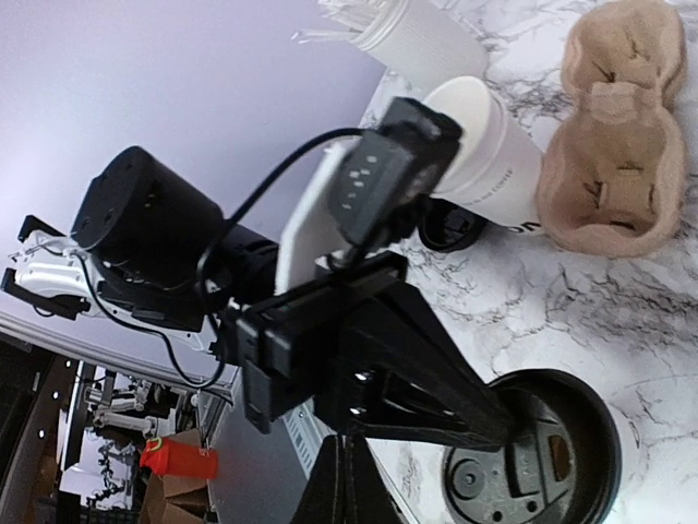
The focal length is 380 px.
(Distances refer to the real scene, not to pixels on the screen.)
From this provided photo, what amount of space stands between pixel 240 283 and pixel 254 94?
1.897ft

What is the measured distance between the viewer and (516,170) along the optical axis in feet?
0.74

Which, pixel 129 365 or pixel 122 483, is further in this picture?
pixel 122 483

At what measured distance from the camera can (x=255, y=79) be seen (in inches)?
25.42

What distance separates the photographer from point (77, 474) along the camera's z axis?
256.9 cm

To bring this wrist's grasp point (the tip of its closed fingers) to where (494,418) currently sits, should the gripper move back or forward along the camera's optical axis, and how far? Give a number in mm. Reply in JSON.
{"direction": "forward", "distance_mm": 33}

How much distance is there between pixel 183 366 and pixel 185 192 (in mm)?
732

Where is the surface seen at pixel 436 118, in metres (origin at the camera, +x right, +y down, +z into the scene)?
(0.032, -0.046, 0.115)

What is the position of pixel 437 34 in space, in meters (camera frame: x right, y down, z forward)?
(0.114, -0.262, 0.377)

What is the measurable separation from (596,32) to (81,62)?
0.77 meters

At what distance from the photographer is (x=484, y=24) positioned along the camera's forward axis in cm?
43.8

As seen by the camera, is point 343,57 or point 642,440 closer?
point 642,440

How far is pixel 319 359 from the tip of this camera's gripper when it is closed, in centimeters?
5.4

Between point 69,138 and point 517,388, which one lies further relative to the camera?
point 69,138

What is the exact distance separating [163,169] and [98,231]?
42 millimetres

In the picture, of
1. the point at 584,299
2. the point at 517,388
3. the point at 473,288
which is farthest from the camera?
the point at 473,288

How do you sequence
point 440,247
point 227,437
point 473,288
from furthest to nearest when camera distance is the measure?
point 227,437 > point 440,247 > point 473,288

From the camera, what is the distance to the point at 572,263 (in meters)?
0.25

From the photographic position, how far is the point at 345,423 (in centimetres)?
15.9

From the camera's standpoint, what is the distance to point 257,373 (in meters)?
0.14

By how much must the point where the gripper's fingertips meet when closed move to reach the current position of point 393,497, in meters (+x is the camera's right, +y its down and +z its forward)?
(0.051, 0.182, 0.224)

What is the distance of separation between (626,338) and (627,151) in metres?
0.13

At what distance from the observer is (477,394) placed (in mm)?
133

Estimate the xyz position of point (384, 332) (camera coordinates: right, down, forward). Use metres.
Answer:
(0.017, 0.028, 0.141)

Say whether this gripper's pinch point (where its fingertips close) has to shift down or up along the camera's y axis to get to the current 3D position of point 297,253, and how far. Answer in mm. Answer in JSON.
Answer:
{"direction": "up", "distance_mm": 54}

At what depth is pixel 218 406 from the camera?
87.8cm
